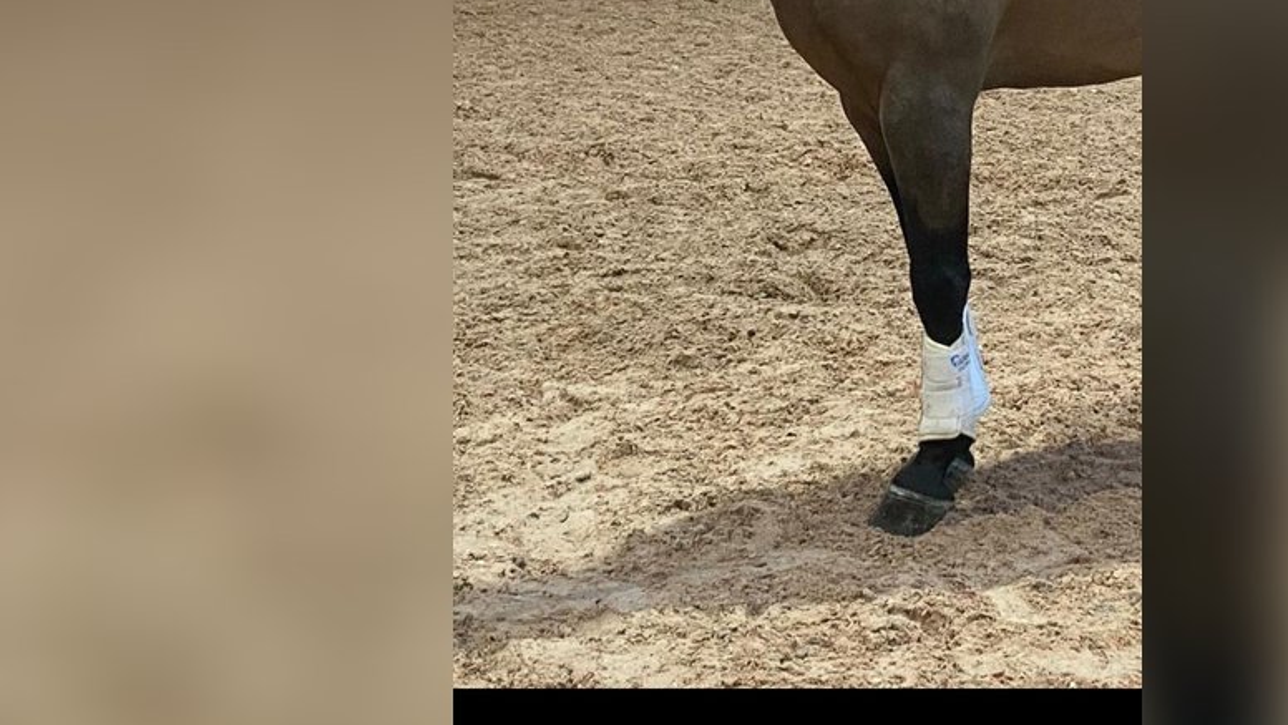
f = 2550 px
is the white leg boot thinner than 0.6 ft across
yep
